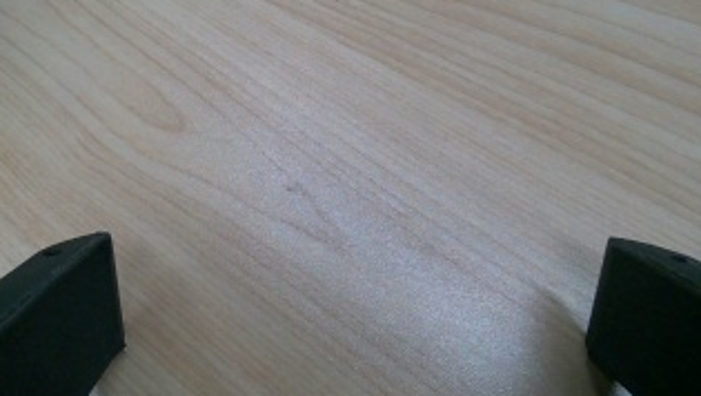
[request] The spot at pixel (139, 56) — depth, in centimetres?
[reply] 13 centimetres from the camera.
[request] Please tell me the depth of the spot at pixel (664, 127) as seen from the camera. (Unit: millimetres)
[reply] 132 millimetres, roughly.
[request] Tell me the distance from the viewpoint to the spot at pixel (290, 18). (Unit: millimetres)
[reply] 143 millimetres from the camera.
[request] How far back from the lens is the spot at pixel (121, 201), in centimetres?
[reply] Maybe 11 centimetres.
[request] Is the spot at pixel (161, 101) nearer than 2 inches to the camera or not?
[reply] No.
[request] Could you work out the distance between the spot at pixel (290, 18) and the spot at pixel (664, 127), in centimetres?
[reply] I'd say 10 centimetres.
